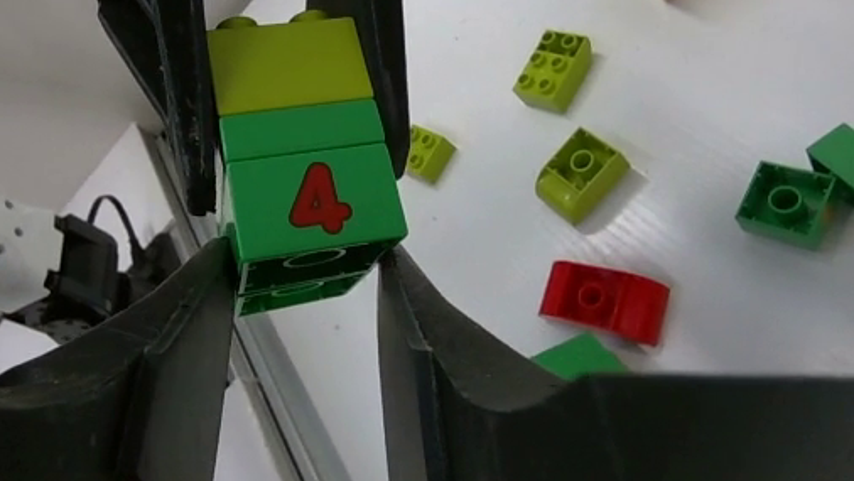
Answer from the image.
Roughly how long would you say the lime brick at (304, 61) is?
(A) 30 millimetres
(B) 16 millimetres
(A) 30 millimetres

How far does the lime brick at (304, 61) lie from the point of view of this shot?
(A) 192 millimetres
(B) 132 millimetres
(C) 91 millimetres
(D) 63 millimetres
(B) 132 millimetres

